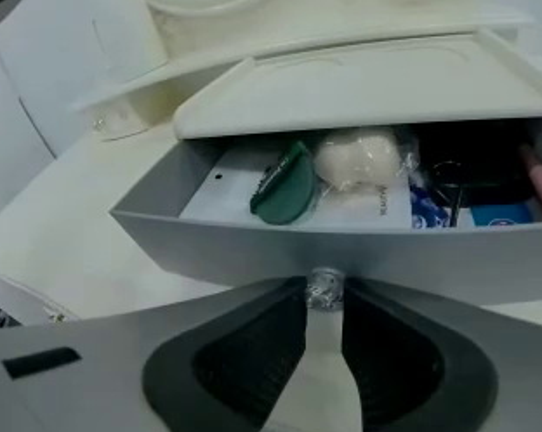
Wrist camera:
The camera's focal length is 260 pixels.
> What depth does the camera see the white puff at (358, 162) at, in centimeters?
13.4 cm
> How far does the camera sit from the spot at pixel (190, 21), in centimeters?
36.0 cm
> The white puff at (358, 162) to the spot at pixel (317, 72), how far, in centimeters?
10.5 cm
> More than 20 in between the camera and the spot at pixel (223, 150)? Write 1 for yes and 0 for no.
0
